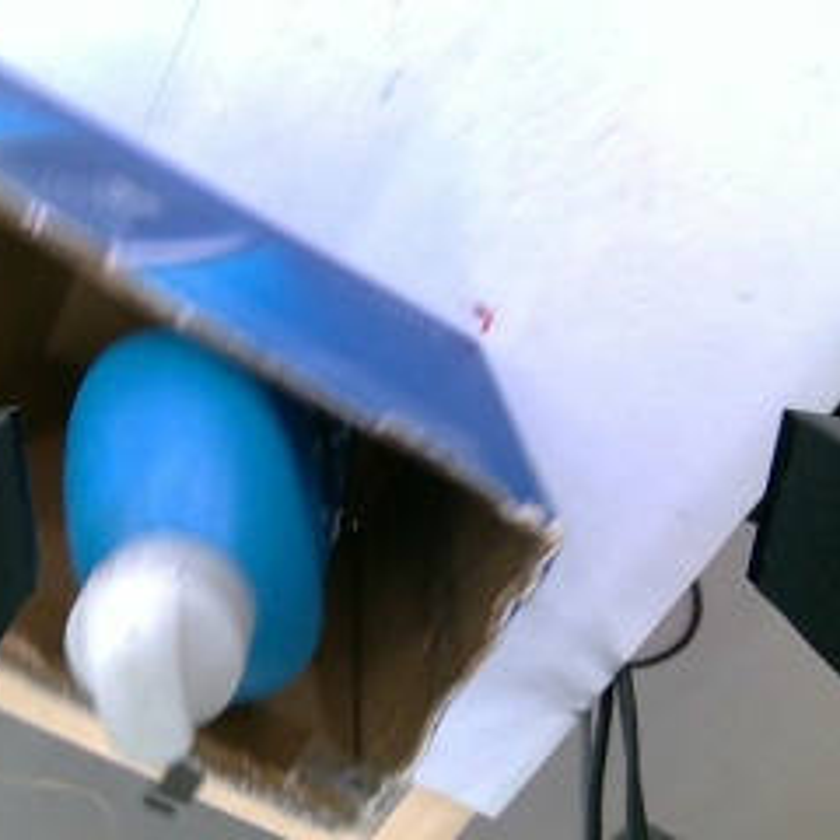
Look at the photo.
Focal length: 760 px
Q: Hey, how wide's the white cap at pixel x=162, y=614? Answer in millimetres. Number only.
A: 31
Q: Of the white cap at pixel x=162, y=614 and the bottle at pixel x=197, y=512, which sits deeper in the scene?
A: bottle
